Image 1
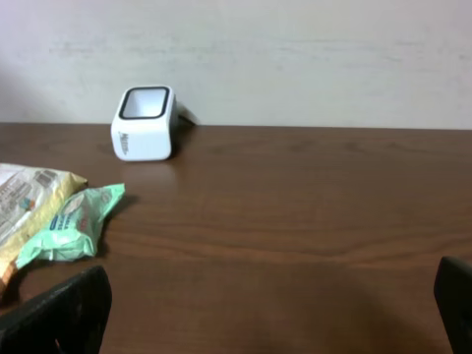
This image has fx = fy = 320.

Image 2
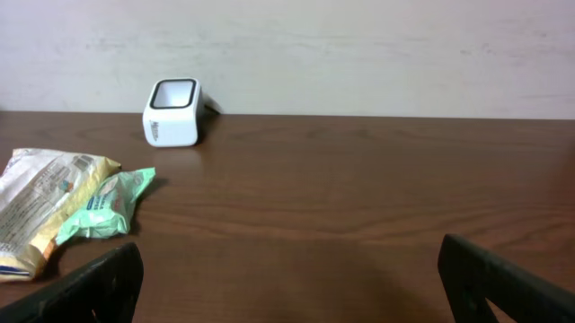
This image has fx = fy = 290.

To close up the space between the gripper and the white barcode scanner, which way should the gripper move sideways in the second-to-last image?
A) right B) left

B

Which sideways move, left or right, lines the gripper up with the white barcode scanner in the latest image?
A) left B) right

A

